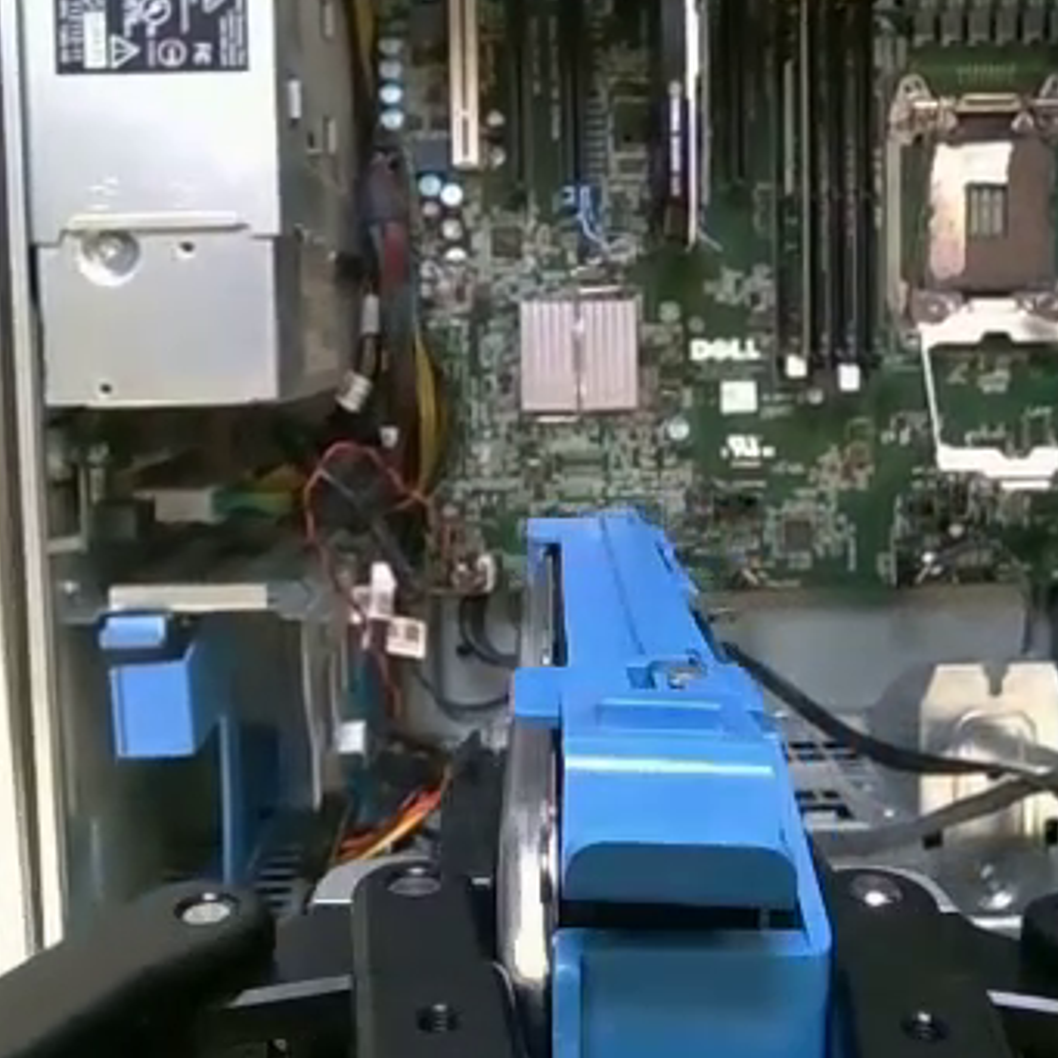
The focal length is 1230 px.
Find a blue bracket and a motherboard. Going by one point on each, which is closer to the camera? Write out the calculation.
Blue bracket: pixel (684, 1016), depth ≈ 9.7 cm
Motherboard: pixel (802, 141), depth ≈ 46.4 cm
Comparison: 9.7 < 46.4
Answer: blue bracket
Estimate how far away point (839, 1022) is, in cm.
9.4
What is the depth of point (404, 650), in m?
0.442
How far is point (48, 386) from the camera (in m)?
0.332
